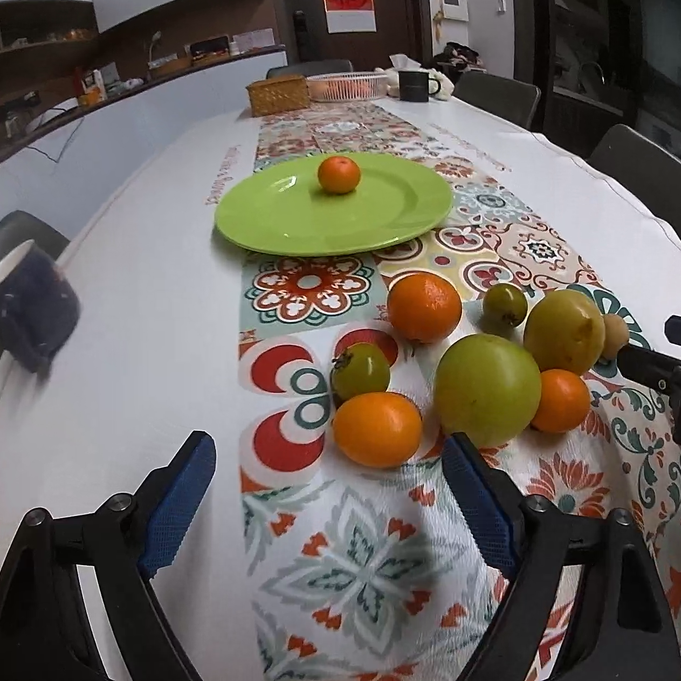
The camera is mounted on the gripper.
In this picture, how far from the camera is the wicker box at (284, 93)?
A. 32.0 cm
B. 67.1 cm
B
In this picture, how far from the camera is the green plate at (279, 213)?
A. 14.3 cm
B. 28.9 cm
B
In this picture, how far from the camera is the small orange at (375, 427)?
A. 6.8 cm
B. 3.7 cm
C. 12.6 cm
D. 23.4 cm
C
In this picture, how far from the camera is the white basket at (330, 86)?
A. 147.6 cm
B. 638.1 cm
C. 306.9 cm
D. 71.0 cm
D
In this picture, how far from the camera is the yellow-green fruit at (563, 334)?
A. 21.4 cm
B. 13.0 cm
B
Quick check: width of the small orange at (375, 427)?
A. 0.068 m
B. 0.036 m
B
